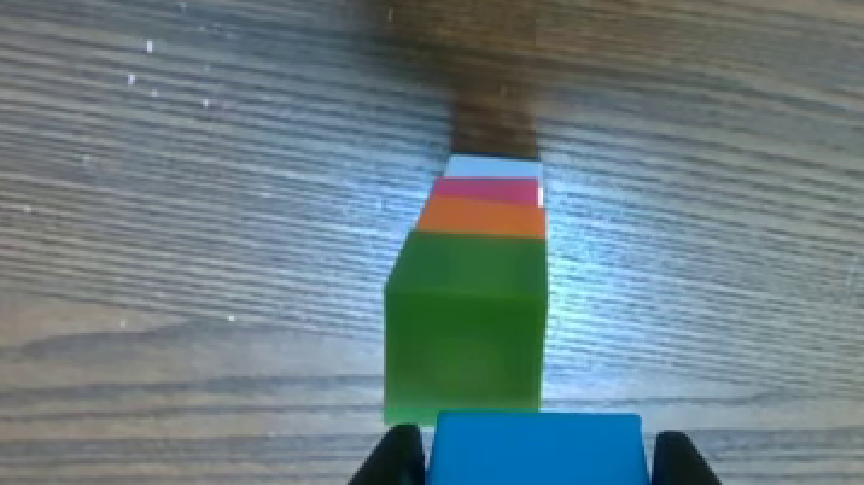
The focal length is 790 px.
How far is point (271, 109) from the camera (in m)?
0.217
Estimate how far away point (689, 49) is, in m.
0.213
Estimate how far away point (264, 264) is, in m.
0.231
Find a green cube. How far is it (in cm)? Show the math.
Location: (469, 281)
Endpoints: (387, 328), (544, 328)
Apparent size = 544 - 387 = 157 px
Real size ≈ 2.6 cm
Depth = focal length · real size / apparent size = 790 · 2.6 / 157 = 13.1 cm
